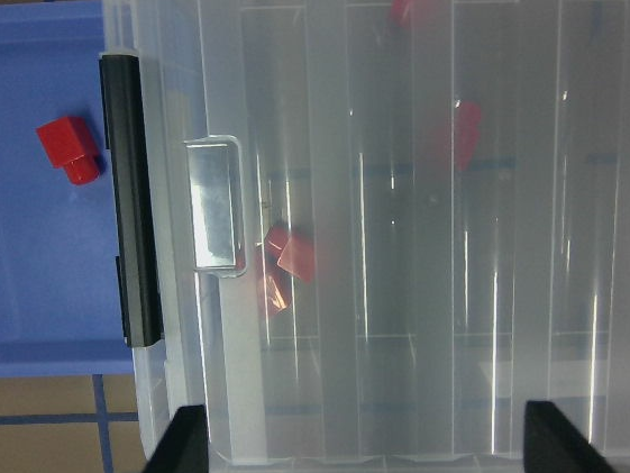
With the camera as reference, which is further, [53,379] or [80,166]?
[53,379]

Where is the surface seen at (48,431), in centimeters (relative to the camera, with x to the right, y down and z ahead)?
(-27.0, 19.9, 53.5)

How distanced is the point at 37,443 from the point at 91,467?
2.36 inches

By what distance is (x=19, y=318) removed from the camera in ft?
1.671

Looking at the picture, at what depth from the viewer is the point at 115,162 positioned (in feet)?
1.000

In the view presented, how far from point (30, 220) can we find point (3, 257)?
4.6 centimetres

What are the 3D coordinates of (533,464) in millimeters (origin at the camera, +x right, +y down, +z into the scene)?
(59, 61, 140)

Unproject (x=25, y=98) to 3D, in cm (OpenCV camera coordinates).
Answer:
(-26.2, -12.5, 47.1)

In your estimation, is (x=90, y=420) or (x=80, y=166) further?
(x=90, y=420)

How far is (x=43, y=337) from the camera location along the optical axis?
1.681 feet

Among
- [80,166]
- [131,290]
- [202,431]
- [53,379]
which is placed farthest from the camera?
[53,379]

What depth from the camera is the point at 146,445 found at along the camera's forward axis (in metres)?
0.342

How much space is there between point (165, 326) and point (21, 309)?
264 mm

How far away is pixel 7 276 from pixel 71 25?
0.242 m

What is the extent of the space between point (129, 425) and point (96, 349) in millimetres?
89

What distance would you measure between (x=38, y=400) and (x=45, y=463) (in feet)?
0.232

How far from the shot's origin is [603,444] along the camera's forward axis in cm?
30.2

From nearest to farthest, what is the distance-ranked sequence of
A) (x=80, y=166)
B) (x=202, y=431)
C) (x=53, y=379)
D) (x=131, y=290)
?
(x=202, y=431) < (x=131, y=290) < (x=80, y=166) < (x=53, y=379)

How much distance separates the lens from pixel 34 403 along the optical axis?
529 millimetres

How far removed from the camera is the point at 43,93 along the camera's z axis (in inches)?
18.49

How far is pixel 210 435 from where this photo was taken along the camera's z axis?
0.339 m

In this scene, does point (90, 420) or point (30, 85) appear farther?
point (90, 420)

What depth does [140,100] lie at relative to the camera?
0.985ft
